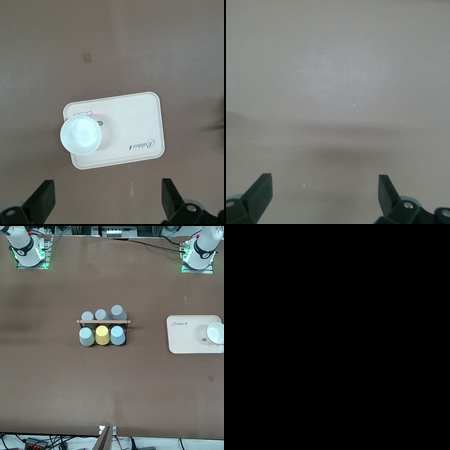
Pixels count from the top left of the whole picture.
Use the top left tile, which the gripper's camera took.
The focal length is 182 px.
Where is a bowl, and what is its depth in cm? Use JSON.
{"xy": [80, 135], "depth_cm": 56.8}
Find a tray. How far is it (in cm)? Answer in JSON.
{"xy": [128, 121], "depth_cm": 58.6}
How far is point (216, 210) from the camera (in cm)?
64.5
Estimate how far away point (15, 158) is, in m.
0.58
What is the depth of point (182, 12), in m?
0.55
